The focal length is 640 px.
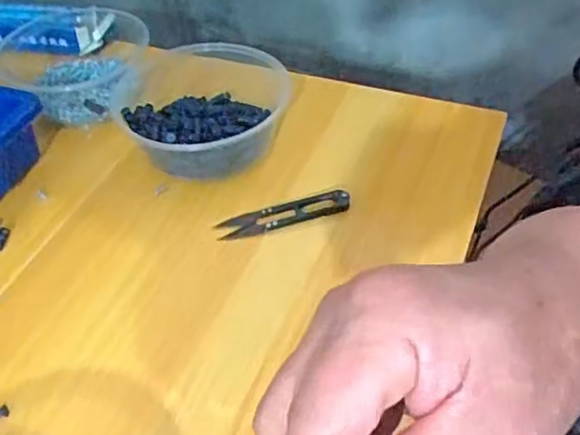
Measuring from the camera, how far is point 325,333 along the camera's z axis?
0.20 m

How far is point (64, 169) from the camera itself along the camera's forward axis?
0.51 metres

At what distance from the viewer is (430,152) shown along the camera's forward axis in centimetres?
59.4

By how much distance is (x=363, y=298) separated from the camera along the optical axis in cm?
18.8

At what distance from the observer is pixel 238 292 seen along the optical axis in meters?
0.43

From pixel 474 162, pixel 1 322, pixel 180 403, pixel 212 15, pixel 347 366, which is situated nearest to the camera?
pixel 347 366

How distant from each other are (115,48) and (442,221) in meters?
0.36

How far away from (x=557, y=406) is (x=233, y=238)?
11.95 inches

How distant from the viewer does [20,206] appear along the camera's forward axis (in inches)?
19.26

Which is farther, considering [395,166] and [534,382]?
[395,166]

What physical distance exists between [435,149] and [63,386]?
1.248 feet

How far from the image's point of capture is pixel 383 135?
58.7 cm

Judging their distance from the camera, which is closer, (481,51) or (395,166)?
(395,166)

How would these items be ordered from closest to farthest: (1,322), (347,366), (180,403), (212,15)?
(347,366) < (180,403) < (1,322) < (212,15)

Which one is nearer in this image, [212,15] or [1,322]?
[1,322]

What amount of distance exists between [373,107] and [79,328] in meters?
0.32

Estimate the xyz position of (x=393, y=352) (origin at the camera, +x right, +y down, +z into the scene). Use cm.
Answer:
(2.9, 3.8, 17.9)

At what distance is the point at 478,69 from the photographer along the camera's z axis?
3.172 ft

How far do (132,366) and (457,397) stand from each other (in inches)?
10.02

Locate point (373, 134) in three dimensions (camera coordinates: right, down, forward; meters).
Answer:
(0.077, -0.077, 0.589)

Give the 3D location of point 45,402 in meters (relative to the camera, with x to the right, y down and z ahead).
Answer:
(-0.147, 0.111, 0.378)

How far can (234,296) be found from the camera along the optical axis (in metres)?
0.43

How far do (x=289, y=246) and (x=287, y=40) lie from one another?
61.9 centimetres
